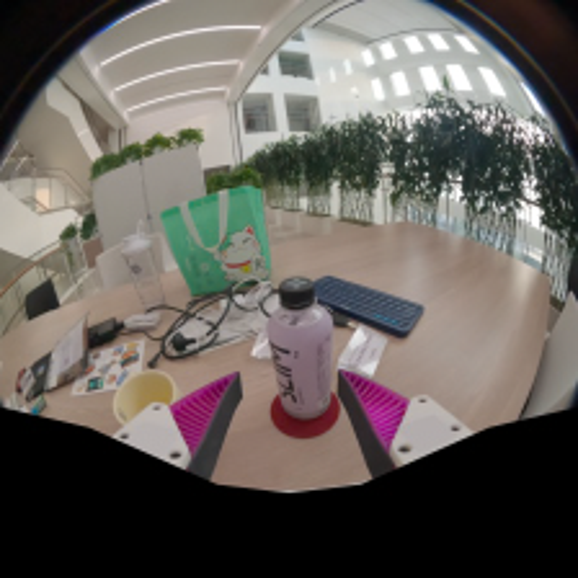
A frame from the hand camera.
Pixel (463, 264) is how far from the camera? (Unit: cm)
Approximately 61.7 centimetres
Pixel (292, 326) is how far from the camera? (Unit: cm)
Approximately 19.1 centimetres
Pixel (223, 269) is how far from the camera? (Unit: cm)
Approximately 56.5 centimetres
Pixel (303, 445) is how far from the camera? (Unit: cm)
Approximately 21.2 centimetres
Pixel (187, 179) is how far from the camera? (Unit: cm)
Approximately 238.0 centimetres
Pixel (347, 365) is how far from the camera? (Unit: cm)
Approximately 30.7 centimetres
